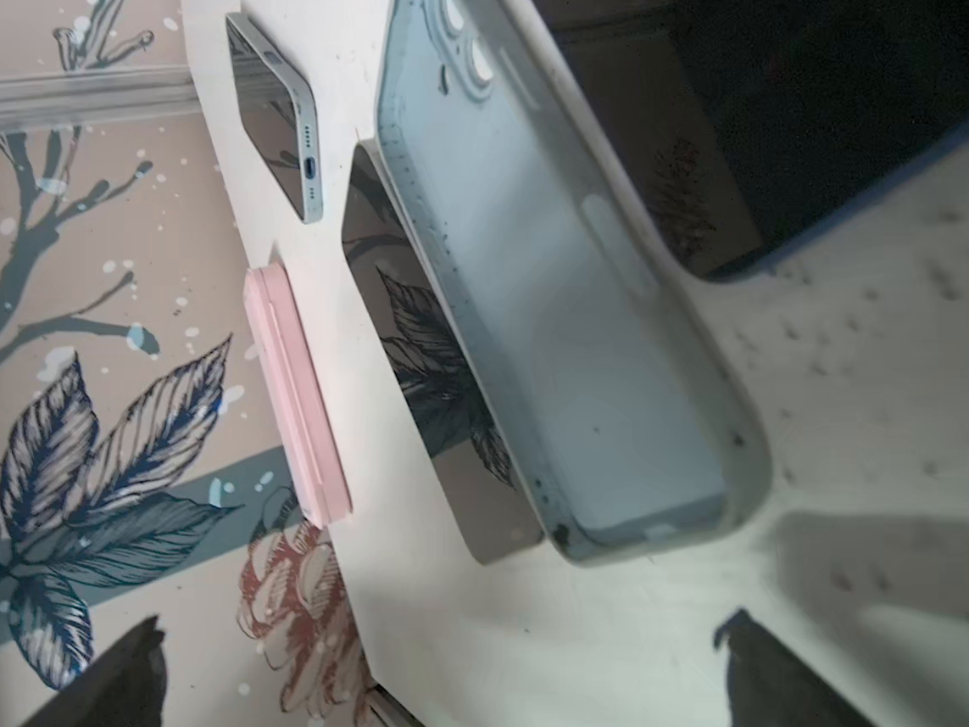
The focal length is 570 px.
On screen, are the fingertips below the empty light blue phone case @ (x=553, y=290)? yes
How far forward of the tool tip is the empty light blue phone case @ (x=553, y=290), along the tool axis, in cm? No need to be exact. 7cm
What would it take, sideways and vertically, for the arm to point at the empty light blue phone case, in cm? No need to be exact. right by 3cm / up by 3cm
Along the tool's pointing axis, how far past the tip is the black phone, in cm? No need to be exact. 12cm
